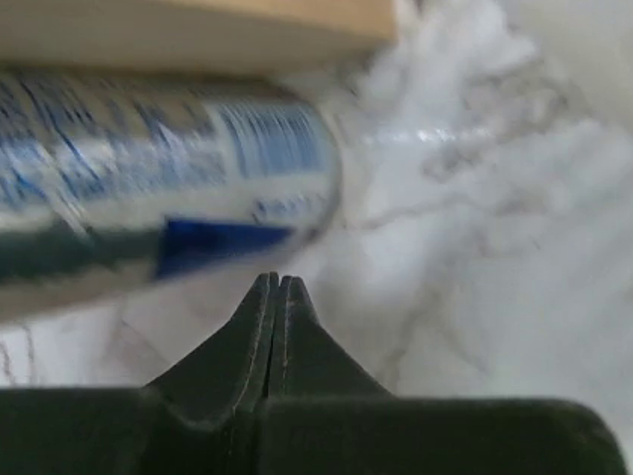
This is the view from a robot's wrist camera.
Q: Is distance camera to the spot at pixel (404,12) smaller than 8 cm?
A: Nope
Q: Is distance camera to the spot at pixel (555,64) smaller than 25 cm?
A: Yep
Q: Is distance camera to the spot at pixel (484,32) smaller than 30 cm?
A: Yep
Q: Is distance camera to the spot at pixel (110,95) smaller than 6.7 cm?
A: Nope
Q: Is distance camera to the spot at pixel (136,186) smaller than 15 cm?
A: Yep
